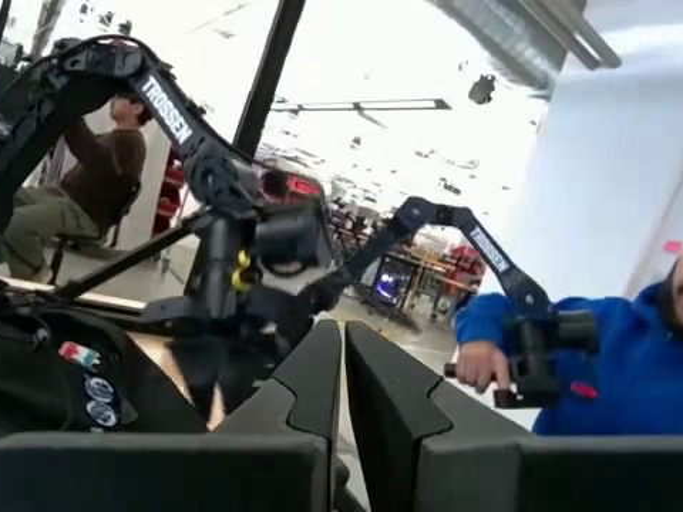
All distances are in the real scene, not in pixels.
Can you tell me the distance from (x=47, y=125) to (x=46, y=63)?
75 millimetres

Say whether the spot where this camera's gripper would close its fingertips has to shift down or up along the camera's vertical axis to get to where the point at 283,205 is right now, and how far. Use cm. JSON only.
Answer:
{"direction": "up", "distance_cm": 7.2}

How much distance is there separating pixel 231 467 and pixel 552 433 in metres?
0.765

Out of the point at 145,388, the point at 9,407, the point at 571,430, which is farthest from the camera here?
the point at 571,430

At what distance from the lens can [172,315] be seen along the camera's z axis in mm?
388

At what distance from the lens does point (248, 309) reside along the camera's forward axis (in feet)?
1.454

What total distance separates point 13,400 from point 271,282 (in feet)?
0.796

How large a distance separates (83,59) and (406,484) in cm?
60.7

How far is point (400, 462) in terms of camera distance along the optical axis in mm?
66

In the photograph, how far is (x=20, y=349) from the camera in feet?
0.911

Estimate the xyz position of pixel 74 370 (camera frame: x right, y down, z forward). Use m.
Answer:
(-0.186, 0.080, 0.304)

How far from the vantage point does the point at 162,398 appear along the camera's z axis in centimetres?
33.4

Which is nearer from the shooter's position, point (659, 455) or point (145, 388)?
point (659, 455)

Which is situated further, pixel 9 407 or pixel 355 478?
pixel 355 478

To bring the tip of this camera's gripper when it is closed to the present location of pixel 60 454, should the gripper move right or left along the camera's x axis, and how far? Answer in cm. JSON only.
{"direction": "left", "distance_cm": 2.1}

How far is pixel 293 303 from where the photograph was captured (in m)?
0.443

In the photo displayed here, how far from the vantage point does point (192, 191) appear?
49.1 centimetres

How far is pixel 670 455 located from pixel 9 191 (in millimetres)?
724

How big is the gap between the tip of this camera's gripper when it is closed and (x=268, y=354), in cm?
37.0

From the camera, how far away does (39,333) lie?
0.282m

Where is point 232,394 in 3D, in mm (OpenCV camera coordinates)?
(-105, 132, 430)

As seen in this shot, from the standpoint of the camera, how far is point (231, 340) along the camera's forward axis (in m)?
0.424

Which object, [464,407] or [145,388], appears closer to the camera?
[464,407]

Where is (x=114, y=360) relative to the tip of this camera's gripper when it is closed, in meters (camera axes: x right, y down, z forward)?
(-0.178, 0.062, 0.235)

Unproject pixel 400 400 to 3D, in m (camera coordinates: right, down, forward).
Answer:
(0.008, 0.021, 0.068)

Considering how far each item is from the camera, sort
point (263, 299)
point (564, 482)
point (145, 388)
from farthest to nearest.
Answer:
point (263, 299) → point (145, 388) → point (564, 482)

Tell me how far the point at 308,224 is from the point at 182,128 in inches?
7.06
